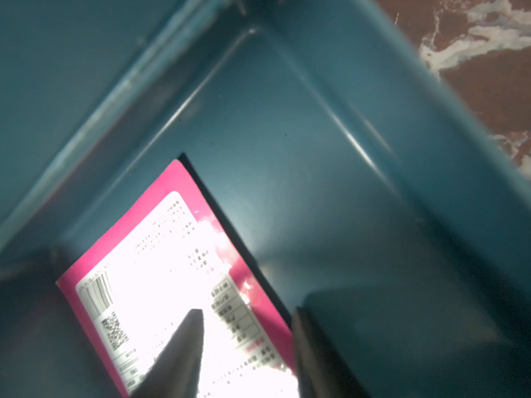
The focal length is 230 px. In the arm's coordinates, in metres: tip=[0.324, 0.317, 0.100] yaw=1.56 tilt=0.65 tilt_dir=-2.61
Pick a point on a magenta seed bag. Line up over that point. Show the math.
Magenta seed bag: at (168, 270)
Spot straight below the gripper: (254, 312)
Offset right in the image ≈ -0.040 m
Offset up in the image ≈ 0.015 m
Image right, in the arm's axes = (cos(yaw), sin(yaw)) = (cos(1.56), sin(1.56)) = (0.011, 1.000)
Image up, in the arm's axes = (-sin(yaw), cos(yaw)) = (-1.000, 0.011)
Move = offset right · image right + offset up · image up = -0.040 · (0.011, 1.000) + 0.015 · (-1.000, 0.011) = (-0.015, -0.040) m
New position = tip + move = (0.324, 0.317) + (-0.015, -0.040) = (0.309, 0.277) m
Length of the move = √((-0.015)² + (-0.040)²) = 0.043 m
Lined up to begin with (within 0.02 m)? 0.043 ≥ 0.02, so no
